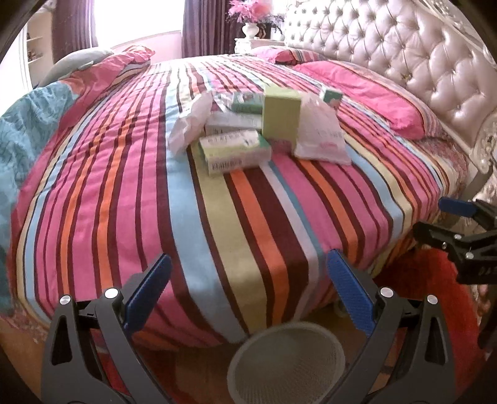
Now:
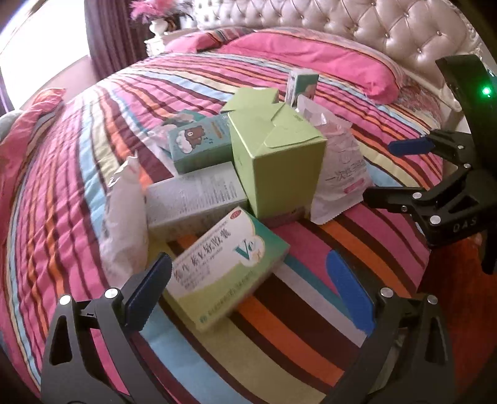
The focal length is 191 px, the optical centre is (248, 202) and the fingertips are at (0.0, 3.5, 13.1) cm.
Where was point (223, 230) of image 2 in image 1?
[242, 133]
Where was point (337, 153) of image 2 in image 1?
[316, 117]
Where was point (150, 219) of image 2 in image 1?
[207, 122]
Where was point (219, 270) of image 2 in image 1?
[231, 143]
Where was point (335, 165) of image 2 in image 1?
[314, 125]
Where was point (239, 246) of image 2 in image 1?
[246, 139]
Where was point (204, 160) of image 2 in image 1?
[247, 109]
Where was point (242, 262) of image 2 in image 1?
[244, 144]
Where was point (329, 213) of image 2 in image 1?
[306, 153]
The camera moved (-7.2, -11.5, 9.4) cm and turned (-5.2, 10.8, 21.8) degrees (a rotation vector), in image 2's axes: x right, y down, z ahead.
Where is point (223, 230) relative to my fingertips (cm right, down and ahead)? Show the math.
Match in image 1: (242, 133)
Lens distortion: small
With the camera's turn undone = (242, 133) rotated by (5.2, -10.8, -21.8) degrees = (174, 125)
Shift in y = 125 − 230 = -105 px
Pixels from centre = 125 − 202 = -77 px
Depth = (focal length × move down − pixels from centre × move ahead) ÷ shift = (191 × (-11.5) − (-77) × 9.4) ÷ (-105) = (-2196.5 − (-723.8)) ÷ (-105) = -1472.7 ÷ (-105) = 14.0 cm
Right of the camera = (x − centre x) × depth ÷ focal length = (223 − 248) × 14.0 ÷ 191 = -1.8 cm
Down from the camera = (y − centre y) × depth ÷ focal length = (230 − 202) × 14.0 ÷ 191 = 2.1 cm
Offset = (right, down, depth) − fingertips = (-1.8, 2.1, 14.0) − (0.0, 3.5, 13.1) = (-1.8, -1.4, 0.9) cm
Would closing now pinch that exact spot? maybe
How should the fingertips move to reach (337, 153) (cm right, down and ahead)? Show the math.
Match in image 1: (316, 117)
Lens distortion: large, but it has little effect on this depth
With the camera's turn undone = (316, 117) rotated by (5.2, -10.8, -21.8) degrees = (241, 86)
Shift in x = 241 − 337 = -96 px
Pixels from centre = 241 − 248 = -7 px
Depth = (focal length × move right − pixels from centre × move ahead) ÷ shift = (191 × (-7.2) − (-7) × 9.4) ÷ (-96) = (-1375.2 − (-65.8)) ÷ (-96) = -1309.4 ÷ (-96) = 13.6 cm
Right of the camera ≈ 7.0 cm
Down from the camera ≈ -3.9 cm
Offset = (right, down, depth) − fingertips = (7.0, -3.9, 13.6) − (0.0, 3.5, 13.1) = (7.0, -7.4, 0.5) cm
Would closing now pinch that exact spot? no
